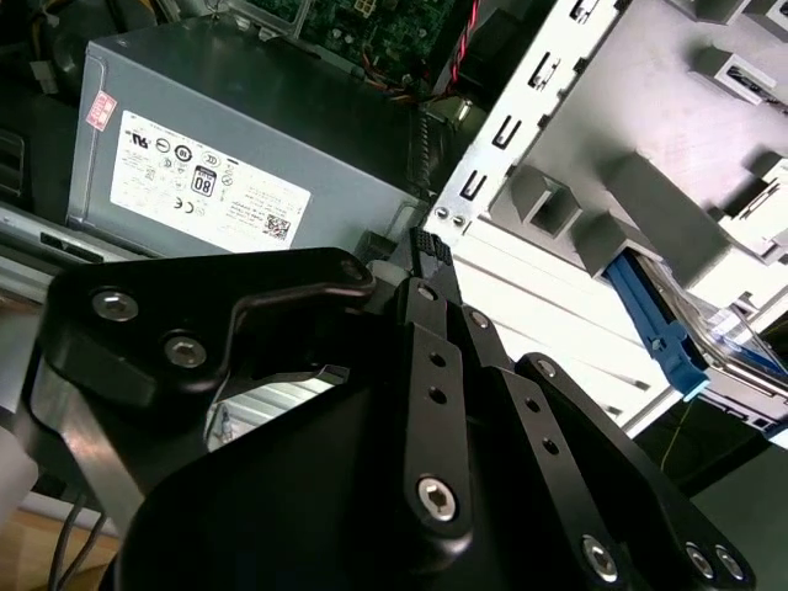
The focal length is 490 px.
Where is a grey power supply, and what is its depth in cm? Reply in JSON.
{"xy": [225, 140], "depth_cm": 19.0}
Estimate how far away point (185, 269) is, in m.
0.09
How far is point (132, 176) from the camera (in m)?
0.20
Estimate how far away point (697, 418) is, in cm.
158.1
